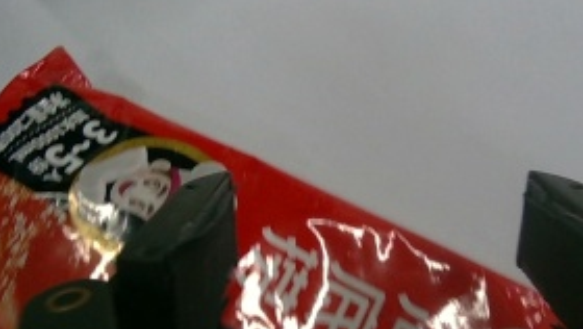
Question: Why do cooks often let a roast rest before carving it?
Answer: Resting lets the juices settle back through the meat, so less runs out when it is cut.

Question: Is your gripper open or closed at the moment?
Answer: It is open, with a wide gap between the two dark fingers.

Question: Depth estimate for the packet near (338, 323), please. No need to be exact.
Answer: It's 0.11 m away.

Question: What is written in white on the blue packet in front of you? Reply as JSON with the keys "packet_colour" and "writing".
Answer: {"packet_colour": "red, not blue", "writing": "large Chinese characters, only partly visible"}

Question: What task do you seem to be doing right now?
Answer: I seem to be reaching for a shiny food packet, probably to pick it up from the pale surface.

